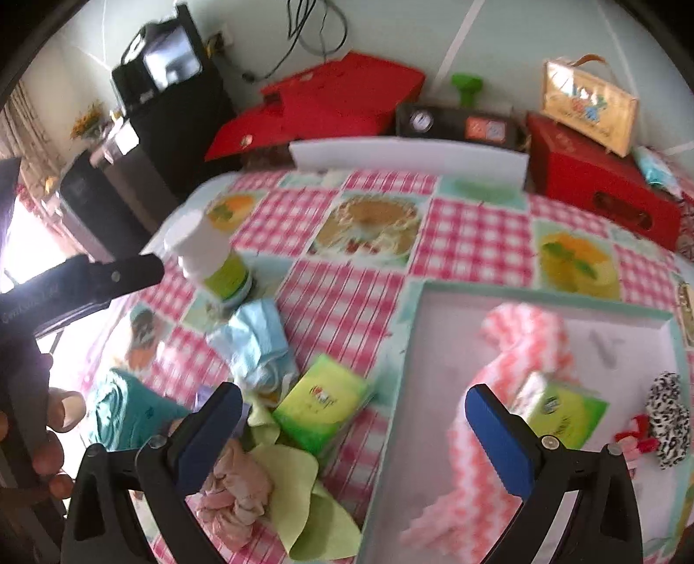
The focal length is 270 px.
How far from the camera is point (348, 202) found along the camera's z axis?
335 mm

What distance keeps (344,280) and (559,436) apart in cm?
22.5

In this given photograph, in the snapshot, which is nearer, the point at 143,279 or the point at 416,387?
the point at 143,279

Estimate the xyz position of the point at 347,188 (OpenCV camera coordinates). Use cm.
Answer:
(0.1, -12.8, 35.4)

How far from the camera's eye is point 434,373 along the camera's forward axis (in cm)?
18.2

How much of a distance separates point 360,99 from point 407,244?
28.1 centimetres

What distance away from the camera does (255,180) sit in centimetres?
44.6

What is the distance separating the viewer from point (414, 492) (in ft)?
0.432

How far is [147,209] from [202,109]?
423 millimetres

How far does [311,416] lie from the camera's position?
162mm

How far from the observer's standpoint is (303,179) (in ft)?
1.310

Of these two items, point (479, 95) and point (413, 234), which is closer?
point (413, 234)

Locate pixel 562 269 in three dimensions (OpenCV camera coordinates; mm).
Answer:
(217, -19, 208)

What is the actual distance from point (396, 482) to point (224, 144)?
2.396ft

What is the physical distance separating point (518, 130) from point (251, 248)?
41.3cm

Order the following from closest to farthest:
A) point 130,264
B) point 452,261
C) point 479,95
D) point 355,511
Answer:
point 130,264 < point 355,511 < point 452,261 < point 479,95

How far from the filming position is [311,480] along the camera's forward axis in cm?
13.3

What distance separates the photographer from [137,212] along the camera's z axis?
2.339 feet

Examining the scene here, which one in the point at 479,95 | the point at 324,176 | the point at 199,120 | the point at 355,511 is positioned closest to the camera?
the point at 355,511

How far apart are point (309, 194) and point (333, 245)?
0.118 m

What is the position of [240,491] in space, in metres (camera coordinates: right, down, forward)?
(-0.072, 0.136, 0.127)

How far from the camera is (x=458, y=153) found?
0.335 metres

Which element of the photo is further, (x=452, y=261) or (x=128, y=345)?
(x=128, y=345)
